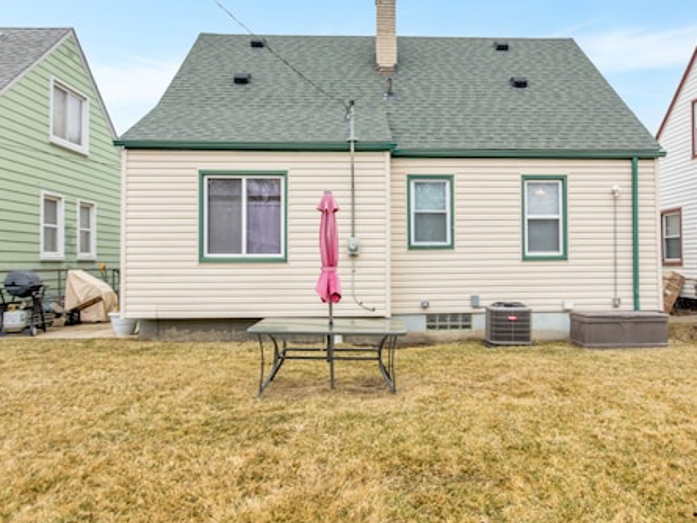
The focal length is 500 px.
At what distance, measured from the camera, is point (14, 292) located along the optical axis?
10421mm

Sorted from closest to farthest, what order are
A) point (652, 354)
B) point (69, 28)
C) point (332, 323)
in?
1. point (332, 323)
2. point (652, 354)
3. point (69, 28)

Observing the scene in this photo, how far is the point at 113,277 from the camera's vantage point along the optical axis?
1587 centimetres

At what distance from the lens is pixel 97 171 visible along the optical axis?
15.2 meters

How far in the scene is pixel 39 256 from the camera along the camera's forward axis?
504 inches

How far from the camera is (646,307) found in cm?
935

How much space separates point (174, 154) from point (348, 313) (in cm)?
423

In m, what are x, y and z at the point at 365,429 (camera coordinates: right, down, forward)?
(0.17, 1.54, 4.60)

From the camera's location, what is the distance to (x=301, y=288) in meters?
9.12

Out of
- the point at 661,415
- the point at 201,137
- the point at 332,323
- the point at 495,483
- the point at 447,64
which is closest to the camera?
the point at 495,483

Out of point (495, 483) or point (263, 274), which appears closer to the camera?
point (495, 483)

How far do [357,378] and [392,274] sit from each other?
10.5 ft

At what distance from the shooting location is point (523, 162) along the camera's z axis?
31.0ft

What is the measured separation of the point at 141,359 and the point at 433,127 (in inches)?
264

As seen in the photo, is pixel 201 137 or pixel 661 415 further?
pixel 201 137

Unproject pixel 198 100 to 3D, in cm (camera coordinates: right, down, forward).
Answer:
(-301, -327, 1030)

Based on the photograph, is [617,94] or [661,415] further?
[617,94]

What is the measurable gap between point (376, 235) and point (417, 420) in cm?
465

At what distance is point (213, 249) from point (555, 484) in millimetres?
7218

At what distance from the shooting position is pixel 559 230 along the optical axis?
373 inches

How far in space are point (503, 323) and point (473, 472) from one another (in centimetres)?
535

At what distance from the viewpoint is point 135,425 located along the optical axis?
4977 millimetres

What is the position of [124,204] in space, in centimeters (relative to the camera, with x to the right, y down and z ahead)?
(-391, -102, 912)
